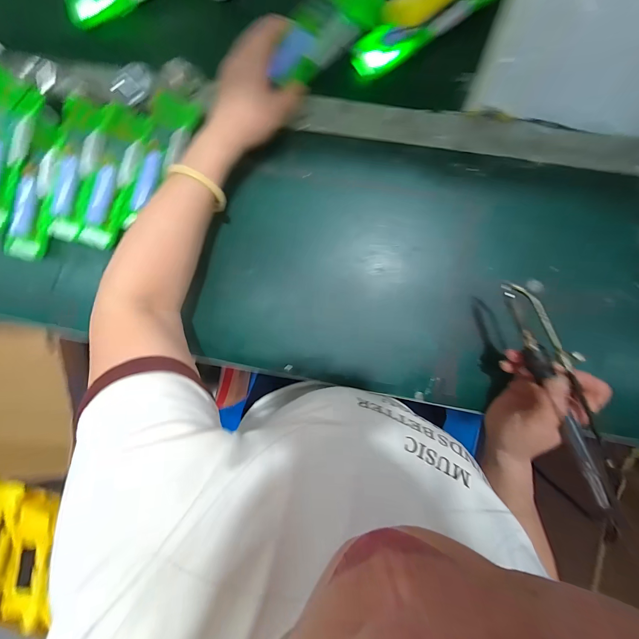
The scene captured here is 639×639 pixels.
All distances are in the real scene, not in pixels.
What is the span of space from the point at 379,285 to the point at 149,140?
0.323 meters

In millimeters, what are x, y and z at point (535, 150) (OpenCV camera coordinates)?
(250, -196, 354)

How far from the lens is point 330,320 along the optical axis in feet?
1.254

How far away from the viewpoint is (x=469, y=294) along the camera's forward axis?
365mm

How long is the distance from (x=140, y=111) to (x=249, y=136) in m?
0.159

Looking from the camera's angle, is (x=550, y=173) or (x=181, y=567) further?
(x=550, y=173)

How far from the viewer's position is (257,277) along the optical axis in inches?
15.36

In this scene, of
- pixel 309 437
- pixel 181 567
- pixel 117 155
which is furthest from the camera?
pixel 117 155

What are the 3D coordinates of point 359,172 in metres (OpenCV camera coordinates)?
(0.050, -0.185, 0.382)

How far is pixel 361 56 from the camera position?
36.4cm

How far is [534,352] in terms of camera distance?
0.943ft

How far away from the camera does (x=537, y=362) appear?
0.287 m

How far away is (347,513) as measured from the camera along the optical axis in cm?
19.6

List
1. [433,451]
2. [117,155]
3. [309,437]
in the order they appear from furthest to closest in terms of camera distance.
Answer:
[117,155]
[433,451]
[309,437]

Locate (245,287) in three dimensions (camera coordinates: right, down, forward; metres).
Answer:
(-0.095, -0.041, 0.389)

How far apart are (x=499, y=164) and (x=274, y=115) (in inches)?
10.53

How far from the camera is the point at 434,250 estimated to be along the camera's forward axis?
14.69 inches

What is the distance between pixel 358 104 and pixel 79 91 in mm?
355

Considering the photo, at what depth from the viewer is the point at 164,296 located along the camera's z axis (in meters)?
0.305

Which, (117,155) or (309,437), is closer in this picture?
(309,437)

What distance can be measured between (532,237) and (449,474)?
29.4cm

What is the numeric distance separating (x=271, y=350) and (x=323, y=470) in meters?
0.201

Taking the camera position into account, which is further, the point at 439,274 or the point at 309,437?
the point at 439,274
